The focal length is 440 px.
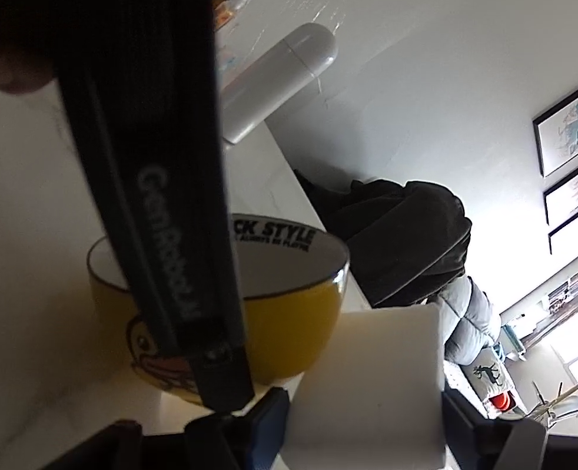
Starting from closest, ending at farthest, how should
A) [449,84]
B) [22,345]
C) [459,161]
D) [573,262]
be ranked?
[22,345], [449,84], [459,161], [573,262]

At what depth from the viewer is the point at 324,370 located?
149mm

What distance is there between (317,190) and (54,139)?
109.8 cm

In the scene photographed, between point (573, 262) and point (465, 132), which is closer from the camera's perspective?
point (465, 132)

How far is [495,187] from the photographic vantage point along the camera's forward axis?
6.249 feet

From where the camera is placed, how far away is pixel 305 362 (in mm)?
153

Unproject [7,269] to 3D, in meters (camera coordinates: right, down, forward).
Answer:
(-0.125, 0.010, 0.163)

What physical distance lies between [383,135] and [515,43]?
556mm

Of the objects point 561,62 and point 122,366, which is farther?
point 561,62

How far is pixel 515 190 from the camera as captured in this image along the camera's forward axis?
6.555ft

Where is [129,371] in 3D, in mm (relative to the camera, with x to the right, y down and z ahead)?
(-76, 60, 189)

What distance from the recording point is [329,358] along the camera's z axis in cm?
15.5

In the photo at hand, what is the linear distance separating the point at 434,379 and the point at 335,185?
4.493 feet

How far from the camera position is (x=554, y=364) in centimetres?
397.8

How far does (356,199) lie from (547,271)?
293.5cm

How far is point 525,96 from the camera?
145.0cm

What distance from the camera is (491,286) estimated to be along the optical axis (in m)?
3.027

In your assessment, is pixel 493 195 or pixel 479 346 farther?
pixel 479 346

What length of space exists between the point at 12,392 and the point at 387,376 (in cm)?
13.7

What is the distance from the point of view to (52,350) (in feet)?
0.529

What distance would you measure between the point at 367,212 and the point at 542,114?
3.323 ft

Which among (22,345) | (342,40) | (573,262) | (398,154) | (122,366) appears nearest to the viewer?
(22,345)

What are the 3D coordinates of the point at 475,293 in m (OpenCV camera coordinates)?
(1.183, 0.358, 2.611)
